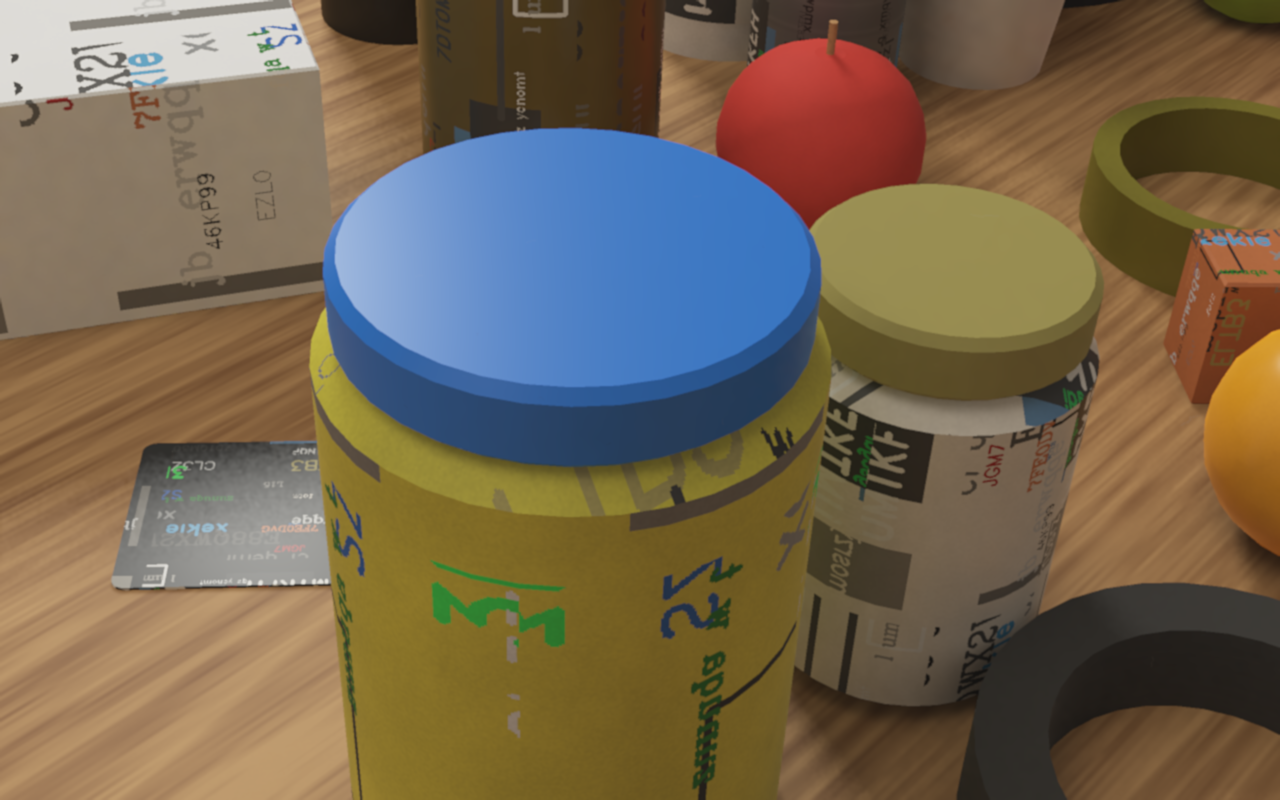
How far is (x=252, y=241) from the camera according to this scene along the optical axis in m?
0.49

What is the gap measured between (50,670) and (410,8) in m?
0.32

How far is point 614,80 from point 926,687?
0.21 meters

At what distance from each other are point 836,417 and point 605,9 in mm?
187

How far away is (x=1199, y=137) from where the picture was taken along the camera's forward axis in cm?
57.8

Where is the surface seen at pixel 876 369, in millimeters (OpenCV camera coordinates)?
(46, -6, 335)

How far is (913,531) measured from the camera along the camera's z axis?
13.81 inches

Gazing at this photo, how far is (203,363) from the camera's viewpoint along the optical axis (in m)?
0.48

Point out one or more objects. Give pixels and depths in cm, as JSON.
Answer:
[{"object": "jar", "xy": [942, 434], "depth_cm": 33.5}]

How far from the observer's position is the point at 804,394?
0.913ft

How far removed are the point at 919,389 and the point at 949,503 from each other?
0.03 meters

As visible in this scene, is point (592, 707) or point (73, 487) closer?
point (592, 707)

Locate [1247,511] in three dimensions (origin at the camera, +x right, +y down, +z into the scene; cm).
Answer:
(14.5, 2.7, 41.5)

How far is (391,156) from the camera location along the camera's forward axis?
1.884 feet

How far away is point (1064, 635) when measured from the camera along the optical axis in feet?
1.23

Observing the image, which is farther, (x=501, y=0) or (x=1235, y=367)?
(x=501, y=0)

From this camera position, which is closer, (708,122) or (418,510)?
(418,510)

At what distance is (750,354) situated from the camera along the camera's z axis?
0.26m
